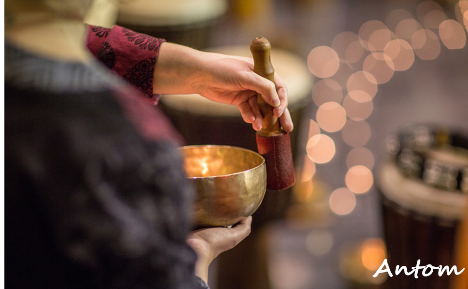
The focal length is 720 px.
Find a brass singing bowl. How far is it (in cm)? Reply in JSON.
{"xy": [224, 183], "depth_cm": 86.2}
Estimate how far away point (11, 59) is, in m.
0.738
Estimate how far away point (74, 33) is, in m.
0.781
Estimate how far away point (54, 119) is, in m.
0.717
